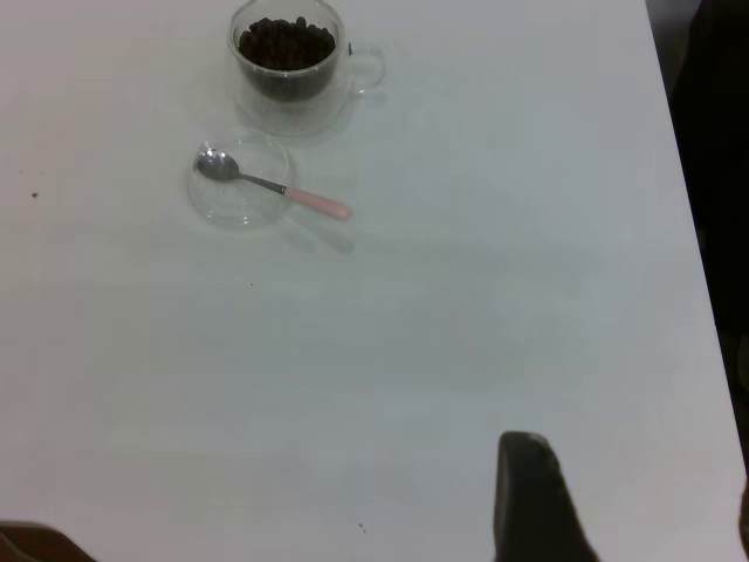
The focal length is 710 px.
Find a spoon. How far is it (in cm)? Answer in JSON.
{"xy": [214, 163], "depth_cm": 55.9}
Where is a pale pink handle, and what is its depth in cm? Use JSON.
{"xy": [331, 207], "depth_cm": 54.1}
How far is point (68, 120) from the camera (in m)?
0.57
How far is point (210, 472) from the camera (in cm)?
45.0
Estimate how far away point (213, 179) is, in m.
0.55
